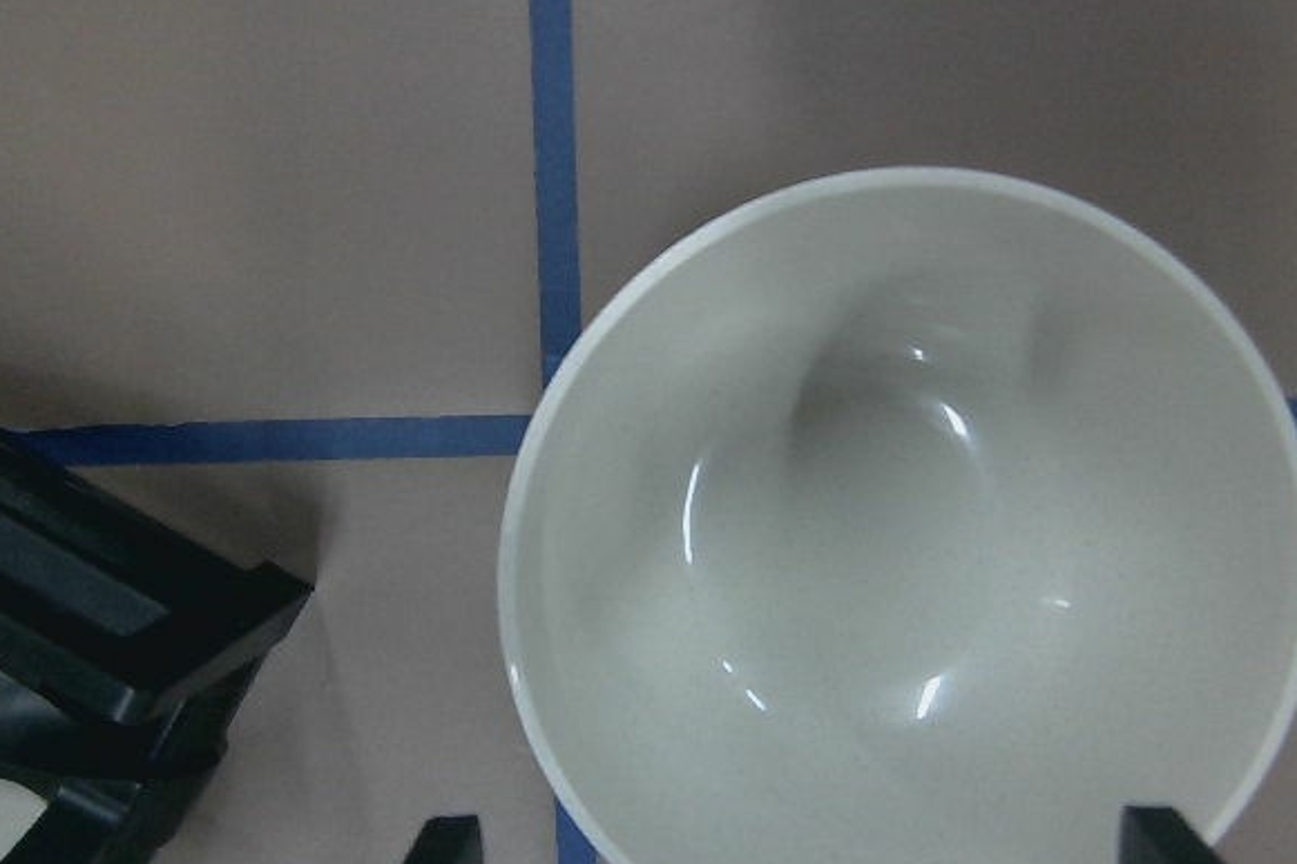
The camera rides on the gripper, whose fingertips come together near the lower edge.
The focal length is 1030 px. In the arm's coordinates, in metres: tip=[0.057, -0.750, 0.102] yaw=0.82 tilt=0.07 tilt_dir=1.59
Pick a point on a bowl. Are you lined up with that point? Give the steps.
Bowl: pixel (909, 545)
Going straight down, the gripper lands at: (750, 675)
Error right in the image ≈ 0.040 m
Error up in the image ≈ 0.029 m
Image right, in the arm's axes = (cos(yaw), sin(yaw)) = (cos(0.82), sin(0.82)) = (0.682, 0.731)
Image up, in the arm's axes = (-sin(yaw), cos(yaw)) = (-0.731, 0.682)
Move = error right * image right + error up * image up = 0.040 * (0.682, 0.731) + 0.029 * (-0.731, 0.682) = (0.006, 0.049) m
Goal = tip + move = (0.057, -0.750) + (0.006, 0.049) = (0.063, -0.701) m
Distance to move = sqrt(0.006^2 + 0.049^2) = 0.049 m
Lined up (within 0.02 m)? 0.049 >= 0.02, so no
